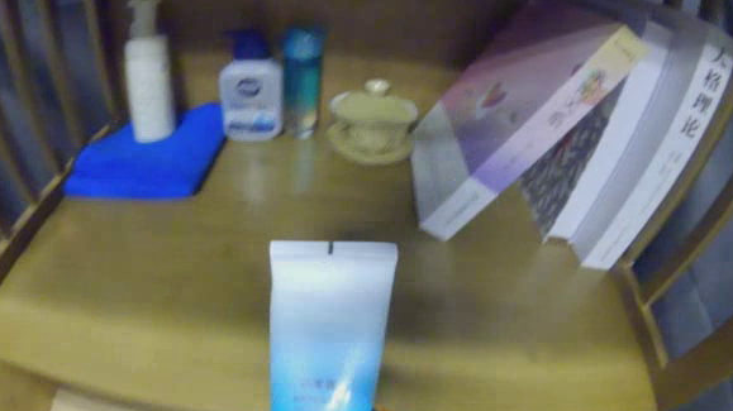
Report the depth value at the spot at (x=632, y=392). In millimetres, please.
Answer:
Estimated at 200 mm.
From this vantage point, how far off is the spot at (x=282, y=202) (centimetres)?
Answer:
The depth is 30.9 cm.
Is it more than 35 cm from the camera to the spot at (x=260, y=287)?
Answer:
nope
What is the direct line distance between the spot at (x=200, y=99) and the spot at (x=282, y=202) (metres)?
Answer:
Close to 0.203 m.
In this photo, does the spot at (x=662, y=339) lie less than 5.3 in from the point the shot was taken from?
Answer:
nope
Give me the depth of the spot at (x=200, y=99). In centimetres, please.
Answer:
Its depth is about 40.8 cm.
